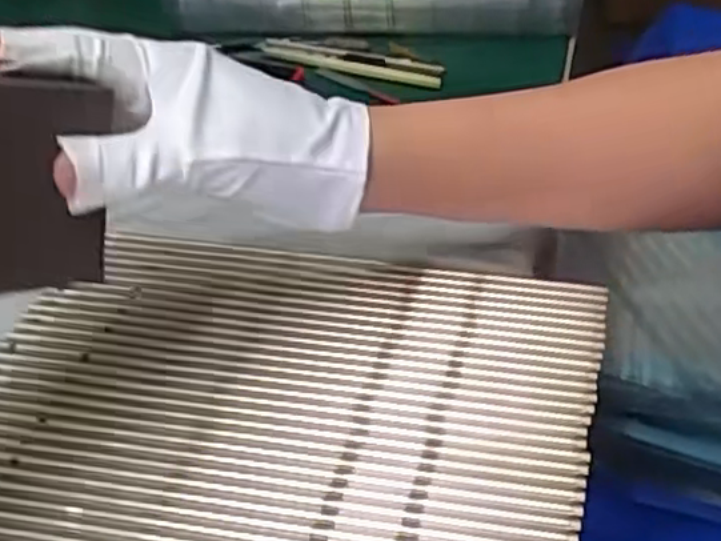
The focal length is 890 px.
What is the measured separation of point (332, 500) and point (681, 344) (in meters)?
0.477

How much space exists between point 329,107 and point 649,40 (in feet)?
3.929

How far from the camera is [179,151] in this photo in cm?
31.4

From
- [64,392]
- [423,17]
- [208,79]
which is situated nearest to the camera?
[208,79]

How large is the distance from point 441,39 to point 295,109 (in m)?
0.272

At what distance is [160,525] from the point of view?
330 mm

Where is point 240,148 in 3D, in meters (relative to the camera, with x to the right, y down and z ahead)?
(-0.042, -0.044, 0.323)

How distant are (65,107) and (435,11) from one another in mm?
348

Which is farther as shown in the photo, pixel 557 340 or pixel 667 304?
pixel 667 304

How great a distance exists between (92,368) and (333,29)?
31.2 centimetres

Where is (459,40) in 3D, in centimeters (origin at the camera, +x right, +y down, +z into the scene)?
(6.5, -15.2, 58.4)

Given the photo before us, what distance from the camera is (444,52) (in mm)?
579

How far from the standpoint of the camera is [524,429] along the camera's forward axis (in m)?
0.348

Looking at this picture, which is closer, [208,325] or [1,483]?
[1,483]

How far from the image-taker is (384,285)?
41.7 centimetres

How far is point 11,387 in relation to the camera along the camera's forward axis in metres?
0.385

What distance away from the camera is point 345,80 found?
1.835 feet

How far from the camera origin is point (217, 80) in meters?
0.335

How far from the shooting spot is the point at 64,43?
1.009ft

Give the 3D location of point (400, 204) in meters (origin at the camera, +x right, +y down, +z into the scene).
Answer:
(0.017, -0.029, 0.384)

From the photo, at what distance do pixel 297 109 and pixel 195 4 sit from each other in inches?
11.40

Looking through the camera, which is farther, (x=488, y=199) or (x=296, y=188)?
(x=488, y=199)

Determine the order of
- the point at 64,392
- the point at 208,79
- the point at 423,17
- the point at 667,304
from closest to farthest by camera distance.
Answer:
the point at 208,79, the point at 64,392, the point at 423,17, the point at 667,304
